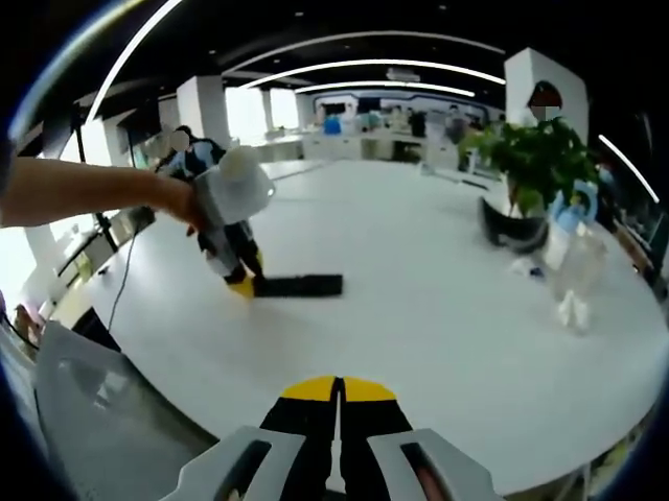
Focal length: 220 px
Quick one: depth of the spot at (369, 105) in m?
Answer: ~4.05 m.
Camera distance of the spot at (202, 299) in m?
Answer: ~0.31 m.
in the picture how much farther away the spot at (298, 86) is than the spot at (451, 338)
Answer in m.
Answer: ~4.01 m.
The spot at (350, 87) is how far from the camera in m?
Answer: ~3.95 m.
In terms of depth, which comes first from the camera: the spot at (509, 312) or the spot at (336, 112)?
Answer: The spot at (509, 312).
